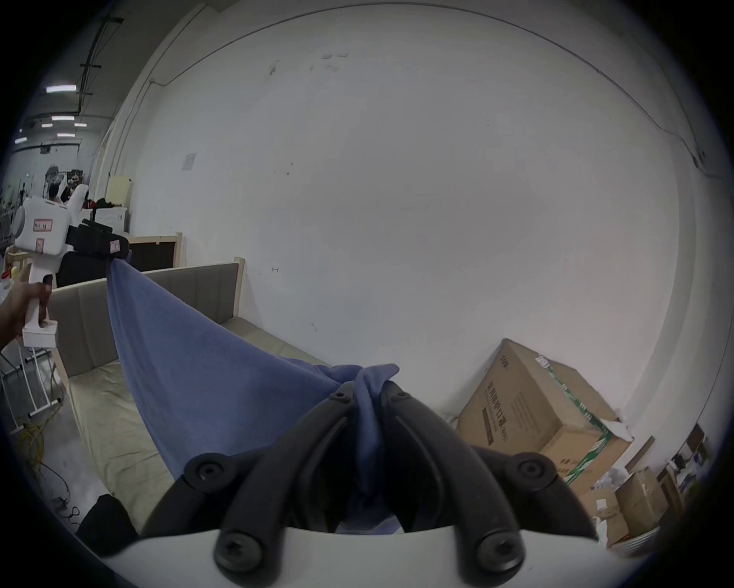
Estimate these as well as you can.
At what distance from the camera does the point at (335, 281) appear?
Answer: 1067 millimeters
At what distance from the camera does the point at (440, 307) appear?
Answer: 951 millimeters
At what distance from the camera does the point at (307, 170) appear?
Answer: 1005 millimeters
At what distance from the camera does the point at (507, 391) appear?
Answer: 679 millimeters
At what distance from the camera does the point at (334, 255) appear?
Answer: 1044 millimeters
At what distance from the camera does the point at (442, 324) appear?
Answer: 963 millimeters
